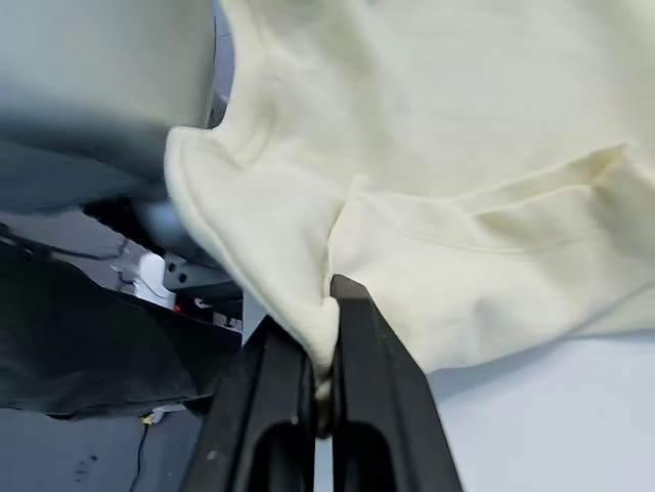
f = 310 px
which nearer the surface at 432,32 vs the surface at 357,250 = surface at 357,250
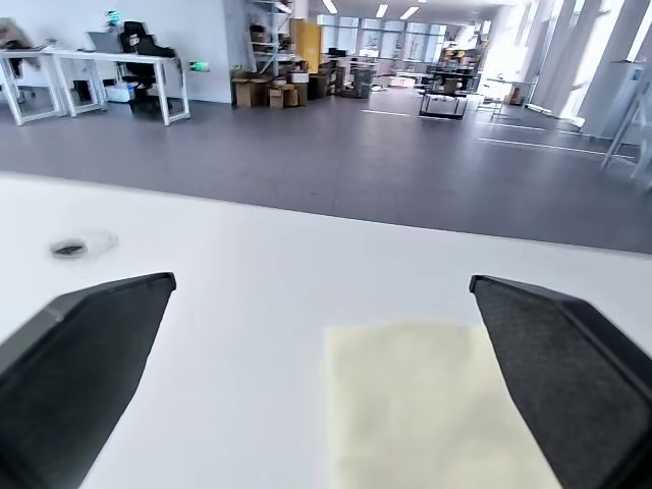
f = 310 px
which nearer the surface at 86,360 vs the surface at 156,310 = surface at 86,360
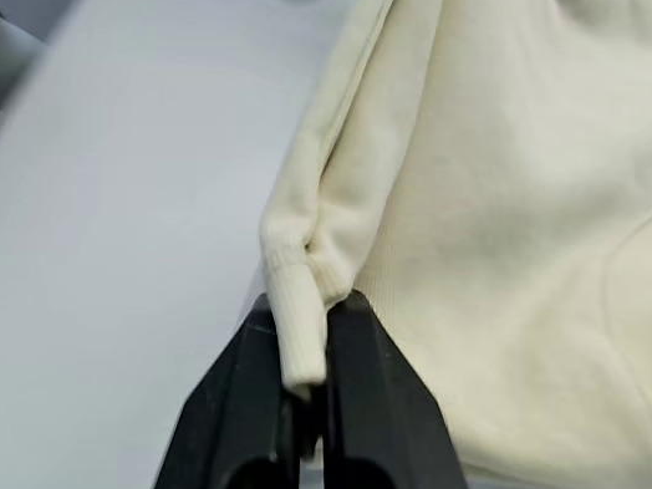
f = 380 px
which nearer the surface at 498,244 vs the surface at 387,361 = surface at 387,361
